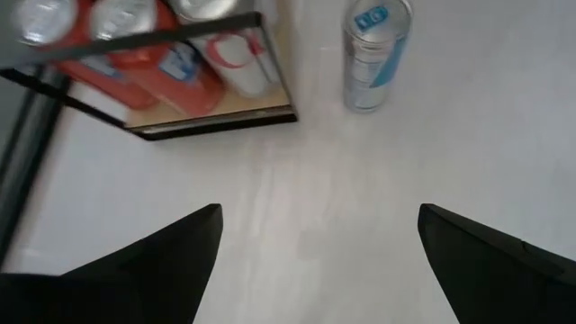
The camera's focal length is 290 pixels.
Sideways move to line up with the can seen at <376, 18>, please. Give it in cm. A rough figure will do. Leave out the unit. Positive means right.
5
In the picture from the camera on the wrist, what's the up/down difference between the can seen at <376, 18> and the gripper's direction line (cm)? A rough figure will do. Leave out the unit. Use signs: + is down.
-8
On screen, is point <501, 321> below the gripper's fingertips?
yes
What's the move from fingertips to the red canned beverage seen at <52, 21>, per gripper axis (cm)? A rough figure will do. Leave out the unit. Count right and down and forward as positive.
-18, -8, 13
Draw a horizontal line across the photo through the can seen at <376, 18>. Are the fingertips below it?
yes
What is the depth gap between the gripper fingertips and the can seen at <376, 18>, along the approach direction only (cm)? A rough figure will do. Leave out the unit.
14
